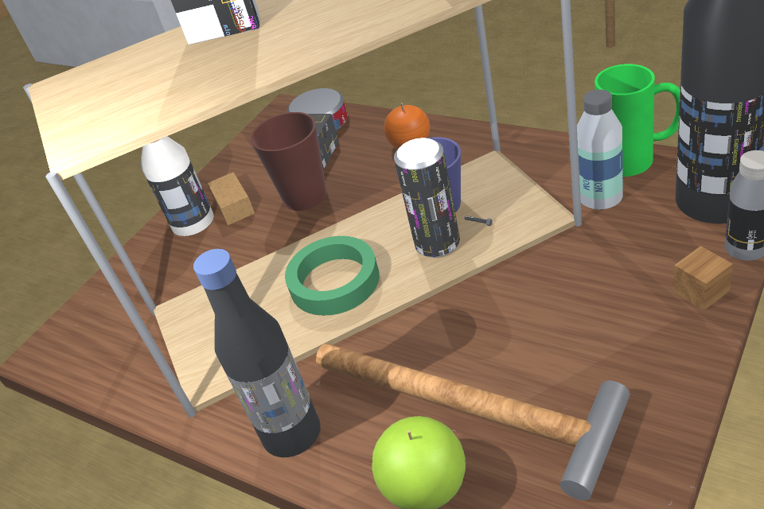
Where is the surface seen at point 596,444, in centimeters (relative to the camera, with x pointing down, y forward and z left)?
(16.1, 69.5, -18.2)

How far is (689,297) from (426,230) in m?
0.280

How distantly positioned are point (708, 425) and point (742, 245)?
21.5cm

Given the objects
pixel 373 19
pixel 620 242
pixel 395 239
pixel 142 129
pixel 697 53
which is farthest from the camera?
pixel 395 239

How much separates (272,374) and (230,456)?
5.41 inches

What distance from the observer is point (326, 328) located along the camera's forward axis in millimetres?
886

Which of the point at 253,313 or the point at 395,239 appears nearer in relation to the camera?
the point at 253,313

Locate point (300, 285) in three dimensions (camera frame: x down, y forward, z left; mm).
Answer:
(35, 908, 90)

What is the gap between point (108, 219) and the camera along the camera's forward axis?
2.397 meters

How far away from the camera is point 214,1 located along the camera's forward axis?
737mm

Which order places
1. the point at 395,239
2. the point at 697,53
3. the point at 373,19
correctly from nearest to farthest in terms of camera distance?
the point at 373,19, the point at 697,53, the point at 395,239

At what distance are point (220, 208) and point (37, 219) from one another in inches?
64.90

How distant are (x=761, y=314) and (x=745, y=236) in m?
0.945

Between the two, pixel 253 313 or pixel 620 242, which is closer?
pixel 253 313

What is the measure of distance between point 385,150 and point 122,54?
0.431 metres

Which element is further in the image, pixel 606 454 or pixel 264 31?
pixel 264 31

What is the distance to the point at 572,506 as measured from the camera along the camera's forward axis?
685 mm

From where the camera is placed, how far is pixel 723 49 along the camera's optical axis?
756mm

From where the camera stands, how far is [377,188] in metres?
1.065

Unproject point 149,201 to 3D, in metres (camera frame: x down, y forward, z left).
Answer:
(-0.157, 2.421, 0.689)

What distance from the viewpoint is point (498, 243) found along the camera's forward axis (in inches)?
36.56

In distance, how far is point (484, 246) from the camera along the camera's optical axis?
3.049 feet

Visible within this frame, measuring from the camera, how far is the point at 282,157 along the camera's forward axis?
0.992 meters
